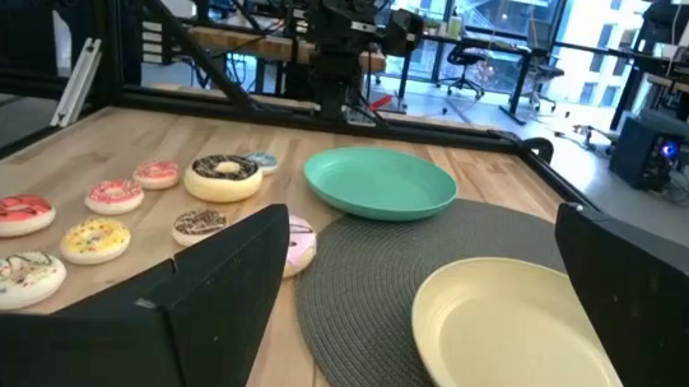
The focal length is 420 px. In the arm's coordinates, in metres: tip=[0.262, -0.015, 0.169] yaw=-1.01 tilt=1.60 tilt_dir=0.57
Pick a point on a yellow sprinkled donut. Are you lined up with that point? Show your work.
Yellow sprinkled donut: pixel (94, 242)
Where the gripper would land if lowered straight down: below the image
Error right in the image ≈ -0.235 m
Error up in the image ≈ 0.194 m
Image right, in the arm's axes = (cos(yaw), sin(yaw)) = (cos(-1.01), sin(-1.01)) = (0.532, -0.847)
Image up, in the arm's axes = (-sin(yaw), cos(yaw)) = (0.847, 0.532)
Move = error right × image right + error up × image up = -0.235 × (0.532, -0.847) + 0.194 × (0.847, 0.532) = (0.039, 0.302) m
Target = tip + move = (0.262, -0.015) + (0.039, 0.302) = (0.301, 0.287) m
Distance to move = √(0.039² + 0.302²) = 0.305 m
Lined up (within 0.02 m)? 0.305 ≥ 0.02, so no
